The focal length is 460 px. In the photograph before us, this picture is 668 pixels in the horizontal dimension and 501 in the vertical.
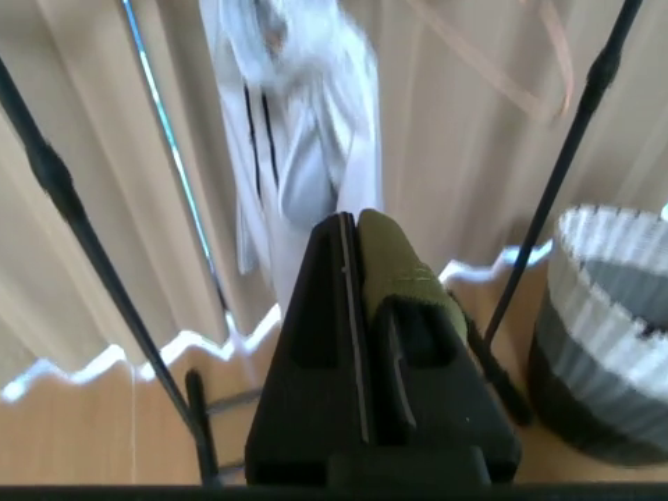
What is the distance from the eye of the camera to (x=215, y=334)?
1.199 meters

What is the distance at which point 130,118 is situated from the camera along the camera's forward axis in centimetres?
70.2

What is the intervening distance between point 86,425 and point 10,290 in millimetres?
420

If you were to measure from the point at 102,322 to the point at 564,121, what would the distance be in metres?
1.213

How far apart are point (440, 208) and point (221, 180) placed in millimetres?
562

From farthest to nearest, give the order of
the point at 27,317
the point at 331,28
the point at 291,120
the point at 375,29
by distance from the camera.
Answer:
the point at 27,317 → the point at 375,29 → the point at 291,120 → the point at 331,28

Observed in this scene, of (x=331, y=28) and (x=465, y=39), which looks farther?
(x=465, y=39)

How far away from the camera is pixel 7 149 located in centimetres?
72.8

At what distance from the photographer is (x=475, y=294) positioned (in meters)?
1.360

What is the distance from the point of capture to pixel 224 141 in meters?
0.787

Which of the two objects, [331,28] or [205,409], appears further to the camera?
[205,409]

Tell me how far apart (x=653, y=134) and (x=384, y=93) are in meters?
0.788

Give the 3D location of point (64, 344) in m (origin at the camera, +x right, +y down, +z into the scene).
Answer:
(-0.665, 0.231, 1.088)

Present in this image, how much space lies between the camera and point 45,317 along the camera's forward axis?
1.001 metres

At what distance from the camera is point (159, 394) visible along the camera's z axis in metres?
1.162

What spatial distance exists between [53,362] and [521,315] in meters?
1.255

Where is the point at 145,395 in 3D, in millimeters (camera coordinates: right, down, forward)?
(-493, 379, 1160)

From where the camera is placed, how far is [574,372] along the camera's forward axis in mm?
929

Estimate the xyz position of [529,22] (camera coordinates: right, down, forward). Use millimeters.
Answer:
(358, -419, 841)

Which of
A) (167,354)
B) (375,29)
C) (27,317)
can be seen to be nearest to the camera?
(375,29)

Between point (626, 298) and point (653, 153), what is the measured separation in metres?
0.447

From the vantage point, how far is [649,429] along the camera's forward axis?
2.845ft

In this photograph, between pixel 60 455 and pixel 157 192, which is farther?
pixel 60 455
